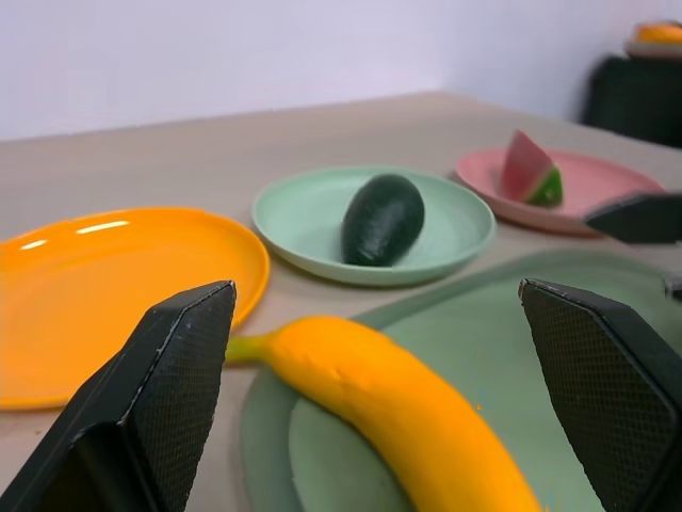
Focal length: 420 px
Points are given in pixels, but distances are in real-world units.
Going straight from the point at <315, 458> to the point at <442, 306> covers 0.129 m.
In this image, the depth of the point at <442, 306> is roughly 0.264 m.
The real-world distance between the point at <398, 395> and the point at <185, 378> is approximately 0.106 m.
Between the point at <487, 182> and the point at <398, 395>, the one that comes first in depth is the point at <398, 395>.
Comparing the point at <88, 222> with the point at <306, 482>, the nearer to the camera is the point at <306, 482>.
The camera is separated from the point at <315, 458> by 0.172 m.
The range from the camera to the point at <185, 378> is 0.072 m.
